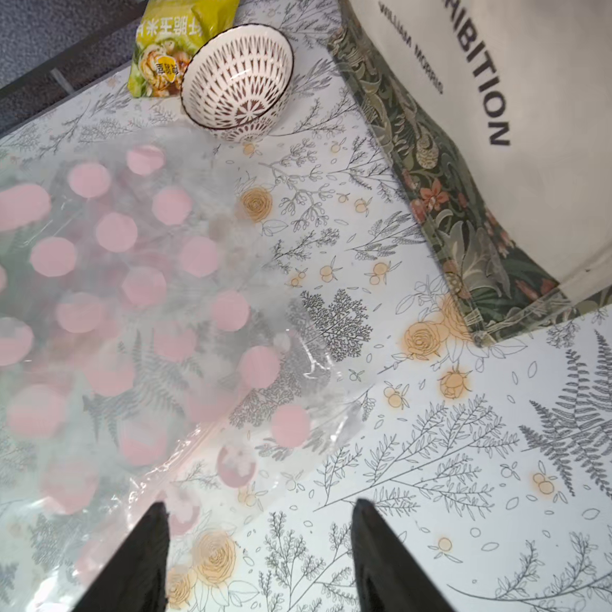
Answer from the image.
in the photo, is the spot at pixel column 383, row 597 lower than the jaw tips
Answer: Yes.
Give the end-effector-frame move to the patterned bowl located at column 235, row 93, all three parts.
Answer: 3 cm left, then 12 cm up, then 39 cm forward.
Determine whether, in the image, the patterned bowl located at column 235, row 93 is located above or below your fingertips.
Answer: Above.
